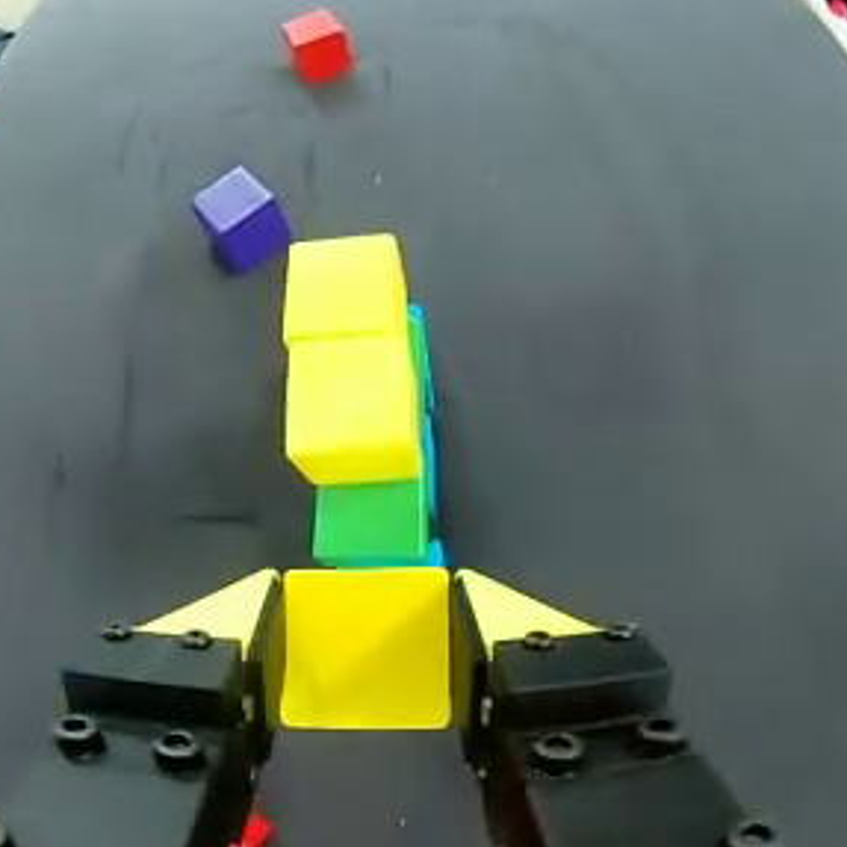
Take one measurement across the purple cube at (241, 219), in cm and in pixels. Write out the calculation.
Physical size ≈ 4.2 cm
Edges: (218, 181), (265, 260)
Size in the image = sqrt((265 - 218)^2 + (260 - 181)^2) = 92 px
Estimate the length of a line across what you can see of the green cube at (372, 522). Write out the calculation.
Physical size ≈ 2.9 cm
Edges: (317, 522), (426, 522)
Size in the image = 426 - 317 = 109 px
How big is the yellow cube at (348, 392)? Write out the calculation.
Physical size ≈ 3.6 cm
Edges: (344, 339), (356, 483)
Size in the image = sqrt((356 - 344)^2 + (483 - 339)^2) = 144 px
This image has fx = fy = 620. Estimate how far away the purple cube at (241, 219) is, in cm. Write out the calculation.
Depth = focal length * physical size / size in the image = 620 * 4.2 / 92 = 28.3 cm
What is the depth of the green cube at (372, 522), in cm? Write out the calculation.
Depth = focal length * physical size / size in the image = 620 * 2.9 / 109 = 16.5 cm
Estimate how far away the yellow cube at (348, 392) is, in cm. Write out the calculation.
Depth = focal length * physical size / size in the image = 620 * 3.6 / 144 = 15.5 cm
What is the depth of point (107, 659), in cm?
7.0
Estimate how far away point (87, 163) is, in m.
0.347
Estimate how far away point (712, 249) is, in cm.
25.4
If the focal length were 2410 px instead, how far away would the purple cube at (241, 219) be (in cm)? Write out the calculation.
Depth = focal length * physical size / size in the image = 2410 * 4.2 / 92 = 110.0 cm
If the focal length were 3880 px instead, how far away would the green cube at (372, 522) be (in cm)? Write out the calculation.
Depth = focal length * physical size / size in the image = 3880 * 2.9 / 109 = 103.2 cm
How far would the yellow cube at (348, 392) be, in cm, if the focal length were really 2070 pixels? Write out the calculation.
Depth = focal length * physical size / size in the image = 2070 * 3.6 / 144 = 51.8 cm
